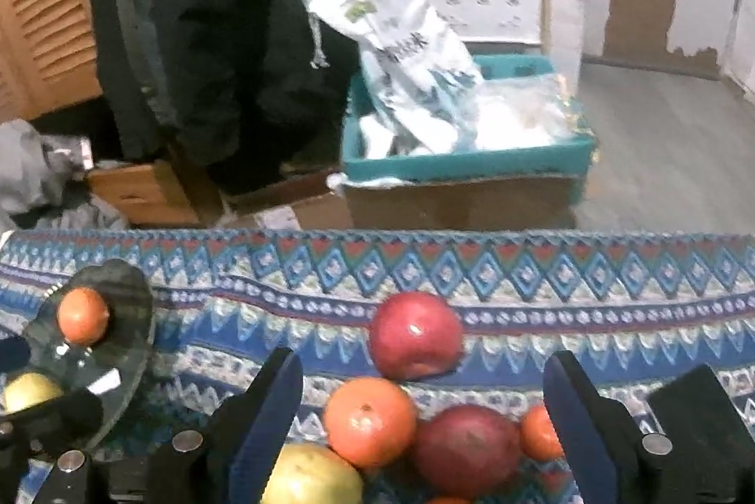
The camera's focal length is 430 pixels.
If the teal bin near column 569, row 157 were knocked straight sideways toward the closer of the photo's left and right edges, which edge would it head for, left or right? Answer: right
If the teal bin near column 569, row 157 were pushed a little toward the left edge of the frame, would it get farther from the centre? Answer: no
